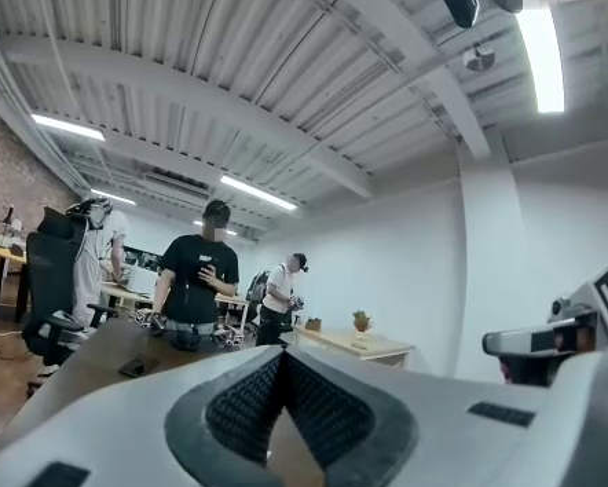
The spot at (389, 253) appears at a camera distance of 2.63 m.
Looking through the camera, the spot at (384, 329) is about 2.43 m away.
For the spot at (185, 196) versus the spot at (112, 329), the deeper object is the spot at (185, 196).
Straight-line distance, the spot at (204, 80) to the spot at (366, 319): 3.14 m.
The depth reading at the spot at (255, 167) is 3.23 m.
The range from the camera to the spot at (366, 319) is 2.26 m.
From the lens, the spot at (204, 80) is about 1.65 m away.
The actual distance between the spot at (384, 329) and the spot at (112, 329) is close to 2.65 m.
